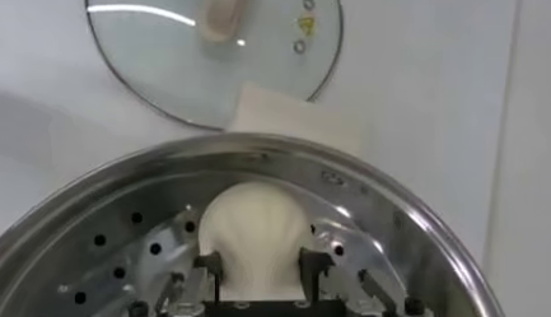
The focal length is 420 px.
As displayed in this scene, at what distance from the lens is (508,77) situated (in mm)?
560

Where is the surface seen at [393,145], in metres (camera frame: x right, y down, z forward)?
(0.133, -0.014, 0.488)

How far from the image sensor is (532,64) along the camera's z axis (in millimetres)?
544

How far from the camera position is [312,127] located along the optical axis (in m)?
0.23

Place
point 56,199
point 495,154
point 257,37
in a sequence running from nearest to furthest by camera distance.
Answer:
point 56,199 → point 257,37 → point 495,154

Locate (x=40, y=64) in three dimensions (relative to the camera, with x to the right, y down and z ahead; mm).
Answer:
(-230, -92, 393)

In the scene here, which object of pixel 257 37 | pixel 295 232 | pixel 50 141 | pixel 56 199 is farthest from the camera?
pixel 257 37

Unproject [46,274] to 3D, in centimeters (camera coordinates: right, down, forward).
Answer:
(-13.0, 6.6, 22.6)

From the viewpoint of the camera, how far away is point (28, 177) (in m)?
0.37

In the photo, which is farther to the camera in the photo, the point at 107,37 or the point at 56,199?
the point at 107,37

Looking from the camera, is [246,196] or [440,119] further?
[440,119]

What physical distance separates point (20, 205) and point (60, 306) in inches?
7.00

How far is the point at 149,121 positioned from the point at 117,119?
3.1cm

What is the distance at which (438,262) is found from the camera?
0.788 ft

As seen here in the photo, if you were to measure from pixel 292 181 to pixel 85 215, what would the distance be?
127mm

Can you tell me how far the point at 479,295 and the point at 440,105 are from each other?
330 mm

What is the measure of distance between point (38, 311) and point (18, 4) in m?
0.32

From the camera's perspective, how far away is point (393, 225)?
0.818 ft

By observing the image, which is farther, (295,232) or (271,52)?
(271,52)

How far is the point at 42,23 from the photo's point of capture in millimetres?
401

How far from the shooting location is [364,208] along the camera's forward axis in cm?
25.5

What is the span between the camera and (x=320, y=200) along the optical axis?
11.18 inches

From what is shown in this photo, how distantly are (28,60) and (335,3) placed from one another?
1.124ft
